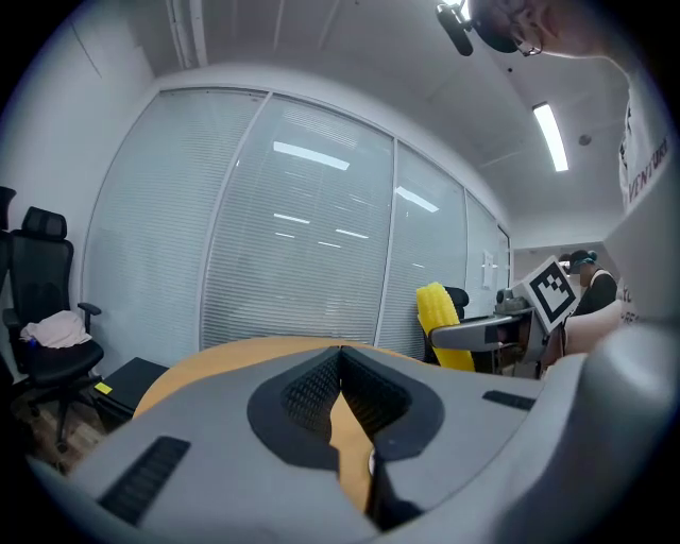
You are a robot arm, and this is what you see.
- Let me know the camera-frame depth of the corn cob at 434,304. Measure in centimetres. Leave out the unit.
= 17.8
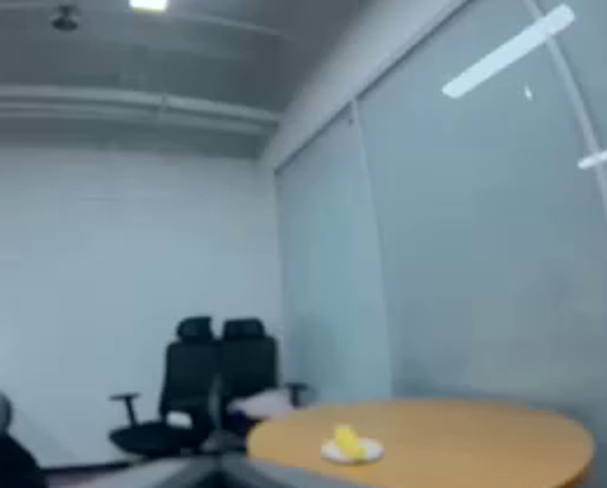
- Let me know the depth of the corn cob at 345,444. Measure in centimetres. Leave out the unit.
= 82.3
